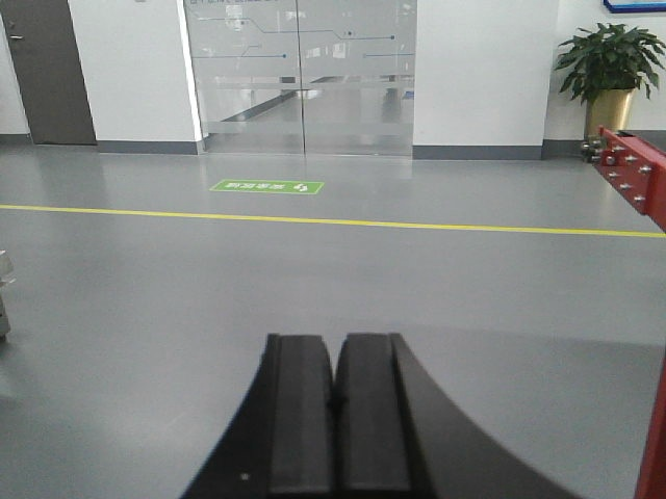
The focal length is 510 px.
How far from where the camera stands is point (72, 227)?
281.0cm

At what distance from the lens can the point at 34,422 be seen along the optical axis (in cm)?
142.2

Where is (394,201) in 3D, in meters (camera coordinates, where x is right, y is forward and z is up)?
(0.362, 3.007, 0.186)

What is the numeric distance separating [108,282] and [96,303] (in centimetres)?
18.0

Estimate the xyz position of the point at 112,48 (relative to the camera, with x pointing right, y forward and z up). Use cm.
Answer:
(-172.5, 408.5, 145.3)

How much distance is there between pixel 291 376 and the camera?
4.35 inches

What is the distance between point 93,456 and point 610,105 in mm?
3523

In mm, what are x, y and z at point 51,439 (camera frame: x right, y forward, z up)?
(-736, 1362, -541)

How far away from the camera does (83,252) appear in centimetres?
248.6

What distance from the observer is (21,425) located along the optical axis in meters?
1.41

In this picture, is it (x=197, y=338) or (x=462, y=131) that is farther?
(x=462, y=131)

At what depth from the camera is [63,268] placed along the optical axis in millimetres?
2321

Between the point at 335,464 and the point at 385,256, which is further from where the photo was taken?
the point at 385,256

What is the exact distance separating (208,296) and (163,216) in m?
1.06

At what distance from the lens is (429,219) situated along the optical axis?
2.72 m

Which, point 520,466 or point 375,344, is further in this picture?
point 375,344

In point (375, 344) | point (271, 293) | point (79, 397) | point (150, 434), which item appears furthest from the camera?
point (271, 293)

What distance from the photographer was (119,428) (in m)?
1.39

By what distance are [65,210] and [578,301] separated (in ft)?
9.09

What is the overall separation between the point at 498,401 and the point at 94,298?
1.54 m

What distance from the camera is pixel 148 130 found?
4276 millimetres

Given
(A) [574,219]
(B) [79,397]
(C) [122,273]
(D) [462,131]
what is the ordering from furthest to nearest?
(D) [462,131] > (A) [574,219] > (C) [122,273] > (B) [79,397]

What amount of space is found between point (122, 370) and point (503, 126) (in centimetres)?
305.4
